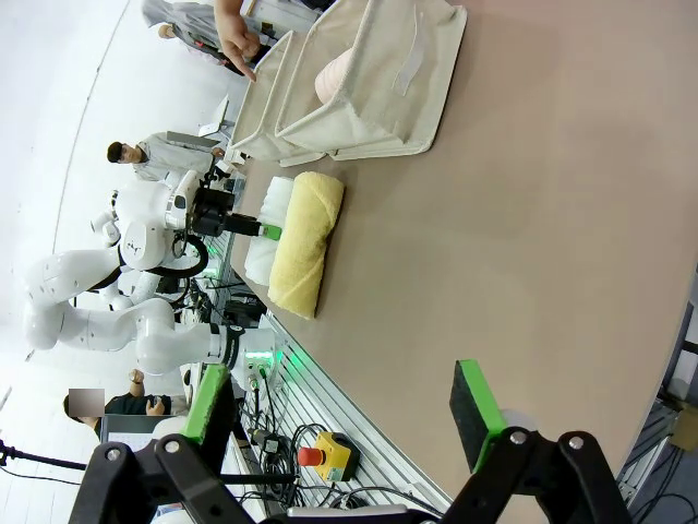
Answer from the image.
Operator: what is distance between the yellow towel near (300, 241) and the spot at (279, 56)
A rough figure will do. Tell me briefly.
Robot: Roughly 47 cm in a straight line.
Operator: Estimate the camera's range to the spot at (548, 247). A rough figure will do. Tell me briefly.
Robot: The camera is 29 cm from the spot at (548, 247).
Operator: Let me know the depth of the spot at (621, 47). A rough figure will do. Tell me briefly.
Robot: About 24 cm from the camera.
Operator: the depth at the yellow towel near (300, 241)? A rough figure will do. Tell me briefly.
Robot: Approximately 58 cm.
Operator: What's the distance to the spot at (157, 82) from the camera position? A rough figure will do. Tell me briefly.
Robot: It's roughly 418 cm from the lens.
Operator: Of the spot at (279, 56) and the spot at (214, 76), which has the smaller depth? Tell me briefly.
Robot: That's the spot at (279, 56).
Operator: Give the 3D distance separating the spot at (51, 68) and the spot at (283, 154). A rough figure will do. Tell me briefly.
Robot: 490 cm
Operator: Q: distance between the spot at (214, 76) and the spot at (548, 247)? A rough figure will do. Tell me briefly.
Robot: roughly 526 cm
